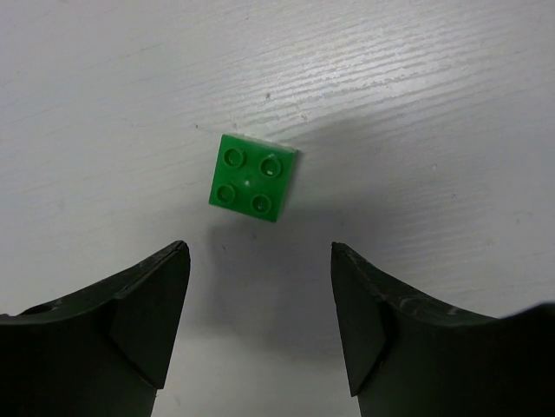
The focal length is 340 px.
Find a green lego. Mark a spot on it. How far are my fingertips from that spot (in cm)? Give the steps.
Where the fingertips would meet: pixel (258, 250), depth: about 14.9 cm
Green lego: pixel (253, 173), depth: about 14.4 cm
Ahead = object depth - fingertip depth = 14.4 - 14.9 = -0.5 cm
Right of the fingertips: about -0.2 cm
Down from the fingertips: about -3.3 cm
Total distance = sqrt(ahead^2 + right^2 + down^2) = sqrt((-0.5)^2 + (-0.2)^2 + (-3.3)^2) = 3.3 cm
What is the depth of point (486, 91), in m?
0.14
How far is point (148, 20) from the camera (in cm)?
15.5
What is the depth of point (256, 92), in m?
0.15
